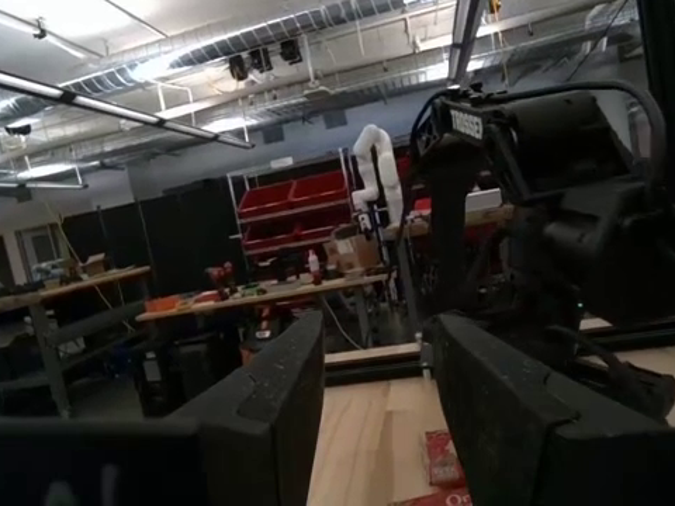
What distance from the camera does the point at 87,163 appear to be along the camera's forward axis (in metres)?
5.187

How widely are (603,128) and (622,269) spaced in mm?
115

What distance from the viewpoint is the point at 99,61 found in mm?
3906

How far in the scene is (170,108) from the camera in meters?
4.919

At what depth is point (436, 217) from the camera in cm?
62.6

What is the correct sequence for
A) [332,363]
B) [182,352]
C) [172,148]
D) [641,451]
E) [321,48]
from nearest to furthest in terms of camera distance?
[641,451]
[332,363]
[182,352]
[321,48]
[172,148]

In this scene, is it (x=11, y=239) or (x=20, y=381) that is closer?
(x=20, y=381)

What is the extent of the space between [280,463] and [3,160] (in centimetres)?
620.2

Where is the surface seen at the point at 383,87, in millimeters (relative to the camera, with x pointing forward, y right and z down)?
(5145, 517, -1866)

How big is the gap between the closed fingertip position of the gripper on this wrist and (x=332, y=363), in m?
0.804

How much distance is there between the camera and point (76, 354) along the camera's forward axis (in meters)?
3.566

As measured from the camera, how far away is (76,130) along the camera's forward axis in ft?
16.415

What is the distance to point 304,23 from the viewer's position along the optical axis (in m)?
3.805

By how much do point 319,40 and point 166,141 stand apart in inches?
83.38

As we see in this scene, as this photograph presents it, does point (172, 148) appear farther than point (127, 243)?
Yes

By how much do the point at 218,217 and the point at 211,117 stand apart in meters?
1.353

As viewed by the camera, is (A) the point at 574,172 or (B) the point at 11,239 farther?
(B) the point at 11,239

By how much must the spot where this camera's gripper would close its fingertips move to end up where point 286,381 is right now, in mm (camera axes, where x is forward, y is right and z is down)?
(-40, -20, 0)

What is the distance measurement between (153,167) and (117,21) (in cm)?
197.6

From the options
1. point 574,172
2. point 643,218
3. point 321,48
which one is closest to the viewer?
point 643,218

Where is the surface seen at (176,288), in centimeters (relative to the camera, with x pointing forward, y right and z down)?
(451.5, -159.0, 35.6)

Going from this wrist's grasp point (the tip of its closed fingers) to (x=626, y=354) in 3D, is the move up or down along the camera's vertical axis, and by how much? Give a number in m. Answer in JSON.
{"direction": "down", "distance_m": 0.141}

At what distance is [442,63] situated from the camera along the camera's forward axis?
16.090 ft

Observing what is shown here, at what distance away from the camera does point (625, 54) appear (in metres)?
4.819

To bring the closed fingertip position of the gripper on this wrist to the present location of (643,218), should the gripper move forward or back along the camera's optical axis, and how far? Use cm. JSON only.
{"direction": "forward", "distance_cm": 13.0}

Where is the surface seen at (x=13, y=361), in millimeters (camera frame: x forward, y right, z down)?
(3415, -2434, 819)

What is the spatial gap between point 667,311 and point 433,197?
37.6cm
